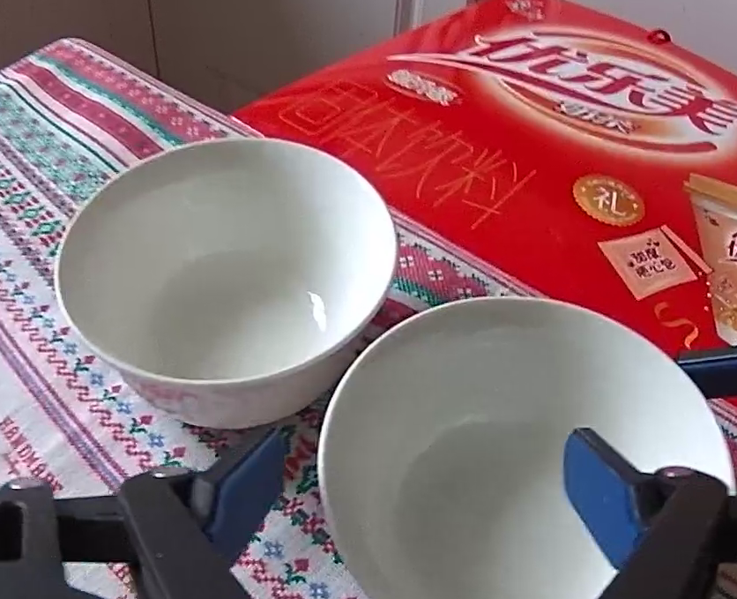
How much distance separates the camera from the spot at (x=378, y=481) in centimetres? Return JSON.
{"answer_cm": 17.8}

Tell me the distance from the camera to the spot at (x=151, y=63). Report lengths in centimetres. Return JSON.
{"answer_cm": 112.6}

Could you estimate how much farther the spot at (x=642, y=93) is from the camera than the spot at (x=129, y=263) in centimetres? Return JSON.
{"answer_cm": 18.4}

I want to know how far the spot at (x=55, y=99) is from the camera. Report lengths in centimetres. Return JSON.
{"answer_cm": 36.1}

